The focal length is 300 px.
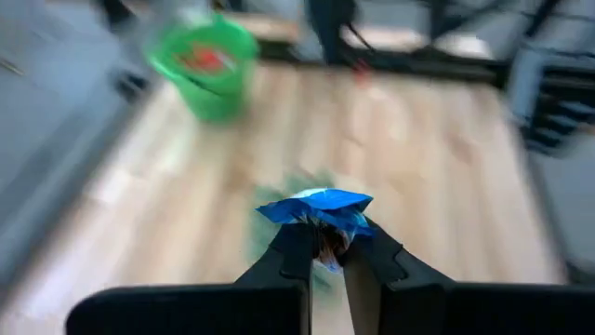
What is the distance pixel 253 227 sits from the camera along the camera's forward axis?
1.489 feet

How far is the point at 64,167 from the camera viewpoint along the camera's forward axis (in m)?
1.60

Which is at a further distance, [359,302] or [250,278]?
[359,302]

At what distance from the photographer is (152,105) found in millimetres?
614

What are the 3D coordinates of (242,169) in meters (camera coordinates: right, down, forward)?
(-0.099, -0.001, 0.517)

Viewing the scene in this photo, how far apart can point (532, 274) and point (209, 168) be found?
50.8 cm

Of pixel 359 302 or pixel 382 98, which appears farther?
pixel 382 98

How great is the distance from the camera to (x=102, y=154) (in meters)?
0.53

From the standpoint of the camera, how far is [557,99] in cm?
62.8

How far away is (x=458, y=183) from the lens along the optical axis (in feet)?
1.62

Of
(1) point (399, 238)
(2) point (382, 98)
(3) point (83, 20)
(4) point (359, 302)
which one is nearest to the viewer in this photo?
(4) point (359, 302)

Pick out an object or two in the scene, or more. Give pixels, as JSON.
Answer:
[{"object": "crumpled blue wrapper", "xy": [320, 207]}]

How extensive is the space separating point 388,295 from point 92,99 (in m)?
2.35

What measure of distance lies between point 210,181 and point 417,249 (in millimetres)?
340

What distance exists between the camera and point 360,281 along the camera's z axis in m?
0.08

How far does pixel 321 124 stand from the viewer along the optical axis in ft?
1.90

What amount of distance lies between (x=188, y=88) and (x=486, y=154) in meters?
0.52

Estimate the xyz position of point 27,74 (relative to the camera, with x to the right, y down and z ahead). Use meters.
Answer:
(-1.902, -0.667, 2.079)
